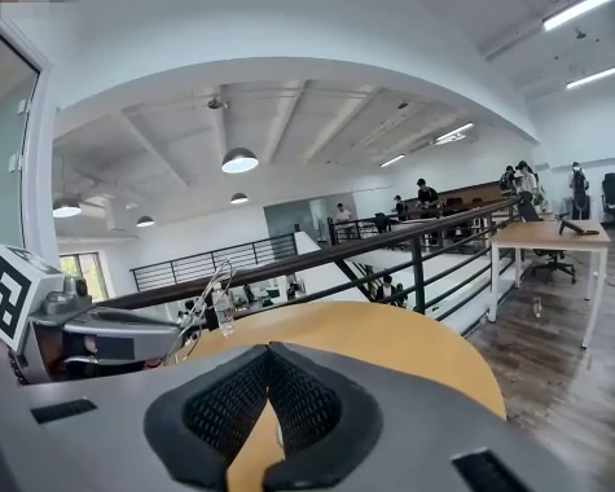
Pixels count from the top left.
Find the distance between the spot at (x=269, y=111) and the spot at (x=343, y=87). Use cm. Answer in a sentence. The actual distance between the spot at (x=269, y=111) and the spot at (x=343, y=87) is close to 161 centimeters.
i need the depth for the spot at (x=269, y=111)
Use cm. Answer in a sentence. Seen from the camera, the spot at (x=269, y=111) lies at a depth of 366 centimeters.
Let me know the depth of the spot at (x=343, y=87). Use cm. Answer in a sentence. Along the camera's viewing axis, the spot at (x=343, y=87) is 304 centimeters out.
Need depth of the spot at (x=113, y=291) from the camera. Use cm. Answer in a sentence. From the lens, the spot at (x=113, y=291) is about 411 centimeters away.
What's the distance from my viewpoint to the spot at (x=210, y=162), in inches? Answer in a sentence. Relative to the camera, the spot at (x=210, y=162) sits at a depth of 189 inches.
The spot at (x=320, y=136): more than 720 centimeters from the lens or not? No.
